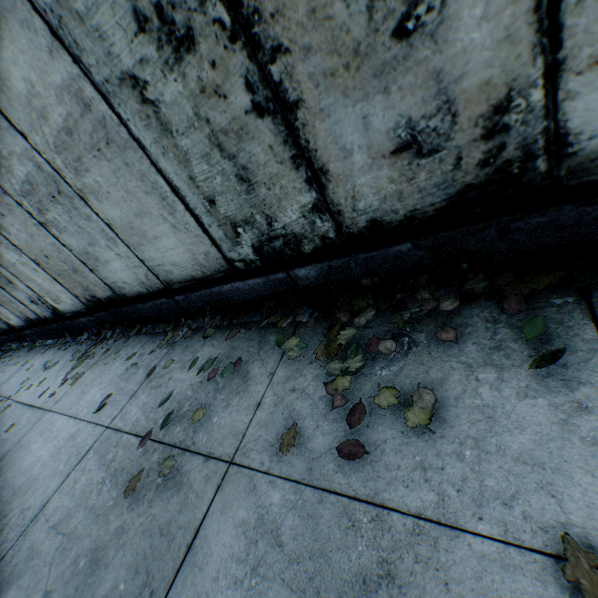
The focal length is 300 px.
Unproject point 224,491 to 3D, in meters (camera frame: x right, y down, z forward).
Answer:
(-0.45, 1.16, 1.80)

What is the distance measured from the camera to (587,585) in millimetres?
905

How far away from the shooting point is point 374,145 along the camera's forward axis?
1.74 m

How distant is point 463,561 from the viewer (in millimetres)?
1095

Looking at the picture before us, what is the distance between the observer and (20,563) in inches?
86.4

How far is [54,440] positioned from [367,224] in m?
4.06

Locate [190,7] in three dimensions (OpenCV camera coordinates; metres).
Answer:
(-0.58, -1.56, 1.60)

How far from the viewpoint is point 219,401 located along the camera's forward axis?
2457 millimetres

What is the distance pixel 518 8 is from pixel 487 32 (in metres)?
0.11

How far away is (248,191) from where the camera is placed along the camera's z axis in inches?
89.6

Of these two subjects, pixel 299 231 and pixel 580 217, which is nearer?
pixel 580 217

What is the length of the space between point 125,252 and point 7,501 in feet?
8.86

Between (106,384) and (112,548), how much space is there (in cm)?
235

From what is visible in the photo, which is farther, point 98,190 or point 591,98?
point 98,190

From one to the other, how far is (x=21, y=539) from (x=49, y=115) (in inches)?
135

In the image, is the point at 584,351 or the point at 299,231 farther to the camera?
the point at 299,231

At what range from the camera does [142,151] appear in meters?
2.38

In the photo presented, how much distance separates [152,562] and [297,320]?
1842mm

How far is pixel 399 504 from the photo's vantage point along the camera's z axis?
1.32 m

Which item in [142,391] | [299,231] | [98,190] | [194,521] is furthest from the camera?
[142,391]

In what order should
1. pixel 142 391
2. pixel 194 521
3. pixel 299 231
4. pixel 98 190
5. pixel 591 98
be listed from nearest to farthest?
pixel 591 98 < pixel 194 521 < pixel 299 231 < pixel 98 190 < pixel 142 391

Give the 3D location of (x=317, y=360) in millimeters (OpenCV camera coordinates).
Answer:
(137, 461, 2250)

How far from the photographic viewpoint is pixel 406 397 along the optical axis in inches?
66.0
